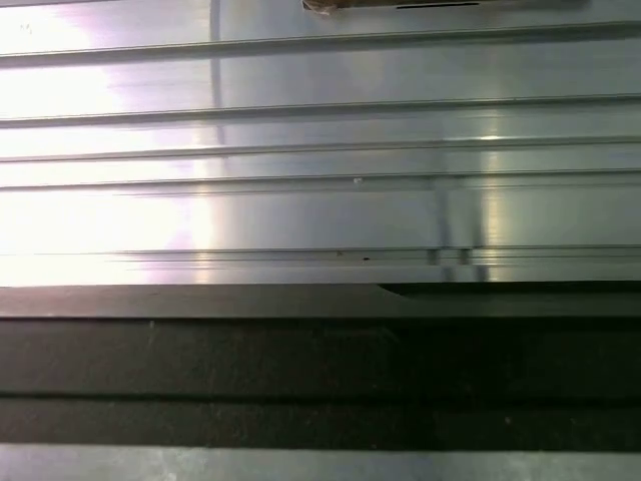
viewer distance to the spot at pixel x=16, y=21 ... 211 mm.
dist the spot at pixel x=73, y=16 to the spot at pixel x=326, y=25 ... 135 mm.
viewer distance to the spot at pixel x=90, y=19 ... 209 mm.
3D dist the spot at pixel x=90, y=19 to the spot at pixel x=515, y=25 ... 222 mm.
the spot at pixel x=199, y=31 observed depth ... 206 mm.
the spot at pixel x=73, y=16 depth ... 209 mm.
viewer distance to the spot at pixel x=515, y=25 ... 200 mm.
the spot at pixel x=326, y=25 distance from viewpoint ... 203 mm.
